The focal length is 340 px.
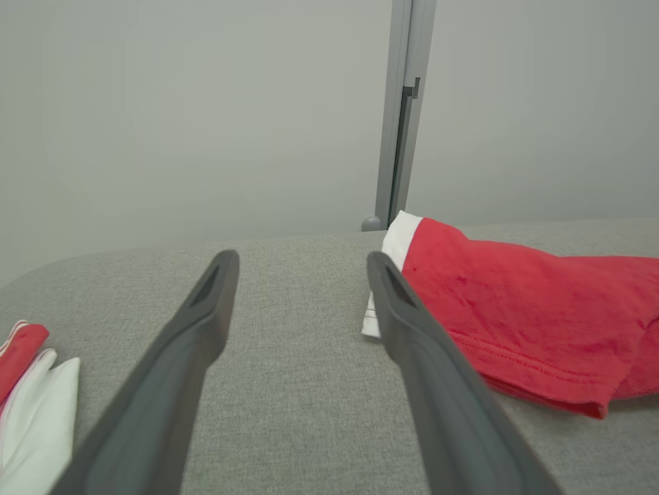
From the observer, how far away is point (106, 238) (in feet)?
2.110

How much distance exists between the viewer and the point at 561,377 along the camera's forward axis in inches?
7.25

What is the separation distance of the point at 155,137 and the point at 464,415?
62.8 centimetres

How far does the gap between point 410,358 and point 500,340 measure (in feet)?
0.510

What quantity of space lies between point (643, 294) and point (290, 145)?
0.511 m

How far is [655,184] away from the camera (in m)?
0.715

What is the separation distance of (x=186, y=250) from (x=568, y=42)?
2.233 ft

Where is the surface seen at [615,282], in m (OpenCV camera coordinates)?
(0.170, 0.021, 0.203)

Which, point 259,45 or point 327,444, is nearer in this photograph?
point 327,444

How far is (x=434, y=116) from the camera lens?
1.958 feet

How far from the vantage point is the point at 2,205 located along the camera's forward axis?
58.1 cm

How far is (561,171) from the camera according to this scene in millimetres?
678

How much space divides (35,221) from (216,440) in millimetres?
672

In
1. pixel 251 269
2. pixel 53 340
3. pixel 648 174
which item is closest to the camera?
pixel 53 340

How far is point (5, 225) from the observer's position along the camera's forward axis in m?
0.601

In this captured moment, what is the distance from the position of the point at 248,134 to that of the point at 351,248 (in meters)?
0.327

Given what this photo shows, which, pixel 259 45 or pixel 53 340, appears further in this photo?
pixel 259 45

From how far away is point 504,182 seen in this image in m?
0.681

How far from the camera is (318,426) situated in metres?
0.191

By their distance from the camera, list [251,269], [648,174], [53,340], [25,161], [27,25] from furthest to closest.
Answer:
[648,174], [25,161], [27,25], [251,269], [53,340]

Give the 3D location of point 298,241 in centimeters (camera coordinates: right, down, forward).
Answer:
(-3.5, -0.6, 38.6)

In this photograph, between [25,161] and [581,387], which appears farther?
[25,161]

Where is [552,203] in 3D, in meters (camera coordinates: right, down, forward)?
(0.467, -0.091, 0.717)
